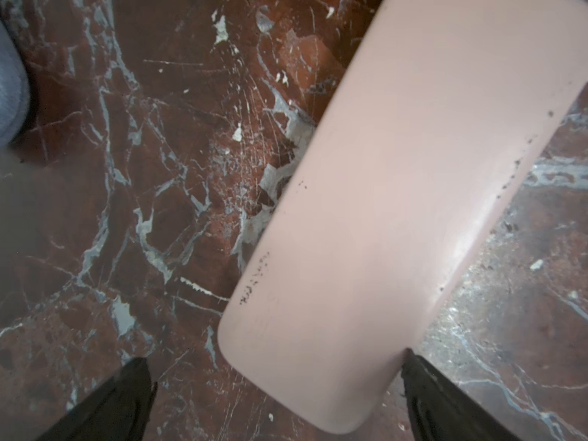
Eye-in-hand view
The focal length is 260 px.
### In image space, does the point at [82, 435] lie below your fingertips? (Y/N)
Y

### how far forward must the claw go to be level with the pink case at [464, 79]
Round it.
3 centimeters

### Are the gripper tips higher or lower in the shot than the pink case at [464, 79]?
lower

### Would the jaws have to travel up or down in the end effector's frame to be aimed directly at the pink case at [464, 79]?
up

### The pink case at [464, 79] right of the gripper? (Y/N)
Y

